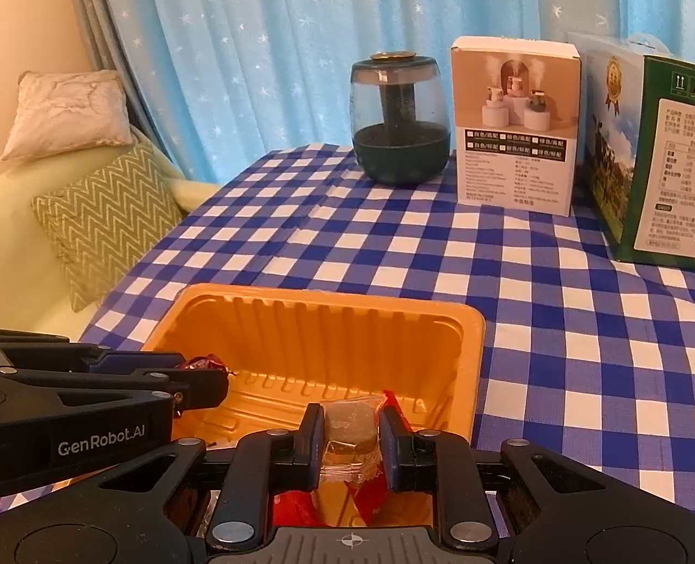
Need depth of pixel [240, 373] from the camera. I need it in m. Format: JSON -> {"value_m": 0.303}
Is pixel [277, 296] farther from the camera than pixel [528, 251]? Format: JSON -> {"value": false}
Give the 3D distance separating pixel [528, 251] and pixel [275, 239]. I need it in m. Format: JSON -> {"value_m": 0.266}
Quick one: depth of pixel [337, 114] (m)? Format: JSON -> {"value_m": 0.869}
